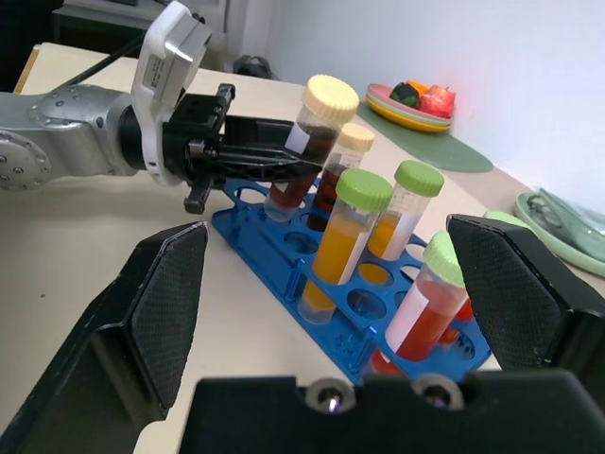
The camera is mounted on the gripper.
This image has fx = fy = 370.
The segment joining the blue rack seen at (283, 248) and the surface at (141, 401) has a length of 0.201 metres.
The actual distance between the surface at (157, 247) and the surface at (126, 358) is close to 0.023 metres.
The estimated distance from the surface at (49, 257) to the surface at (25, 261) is 0.014 metres.
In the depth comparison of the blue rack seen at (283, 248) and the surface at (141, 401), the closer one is the surface at (141, 401).
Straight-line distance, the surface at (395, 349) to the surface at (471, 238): 0.143 metres.
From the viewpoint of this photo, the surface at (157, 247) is 0.076 metres away.
